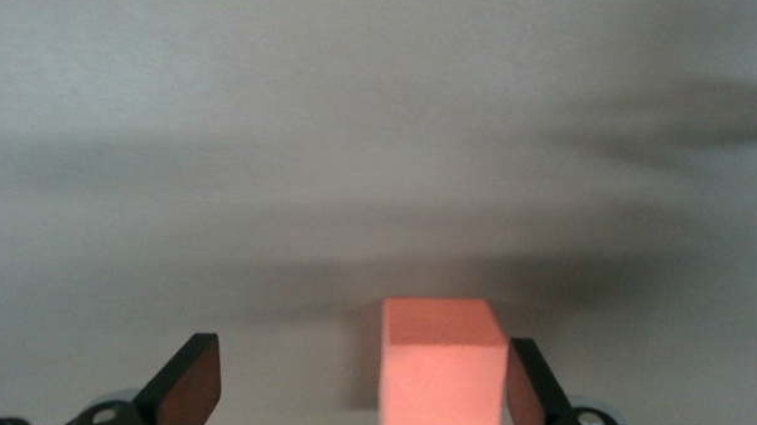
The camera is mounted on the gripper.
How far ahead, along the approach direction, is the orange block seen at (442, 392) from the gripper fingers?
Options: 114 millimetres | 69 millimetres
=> 69 millimetres
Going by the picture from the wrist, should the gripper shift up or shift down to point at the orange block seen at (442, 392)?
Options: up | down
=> down
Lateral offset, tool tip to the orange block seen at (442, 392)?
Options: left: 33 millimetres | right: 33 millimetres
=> right: 33 millimetres
